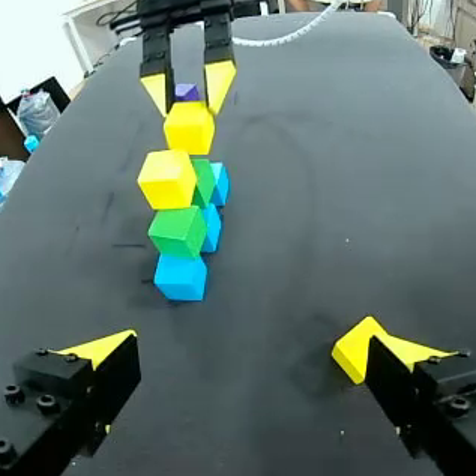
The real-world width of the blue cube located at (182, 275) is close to 1.5 inches.
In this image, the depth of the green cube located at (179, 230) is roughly 8.4 inches.
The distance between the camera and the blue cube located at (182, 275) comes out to 8.8 inches.
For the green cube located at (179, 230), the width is 1.6 inches.
